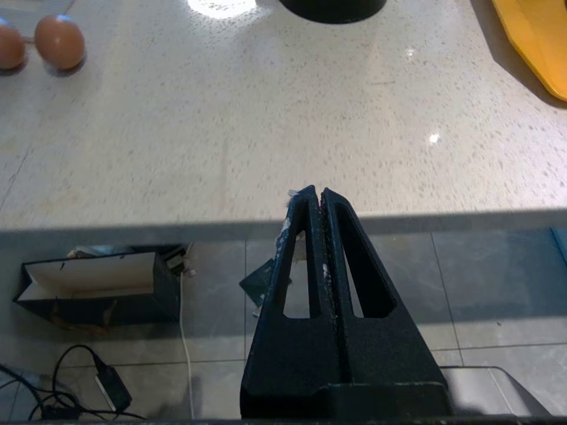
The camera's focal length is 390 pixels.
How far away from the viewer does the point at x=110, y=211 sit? 12.5 in
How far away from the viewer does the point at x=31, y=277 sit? 39.5 in
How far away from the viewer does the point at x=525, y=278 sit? 46.3 in
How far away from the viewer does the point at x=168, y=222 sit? 12.3 in
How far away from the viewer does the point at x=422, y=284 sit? 46.5 in
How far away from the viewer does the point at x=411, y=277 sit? 47.0 in
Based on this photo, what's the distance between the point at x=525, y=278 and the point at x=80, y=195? 50.4 in
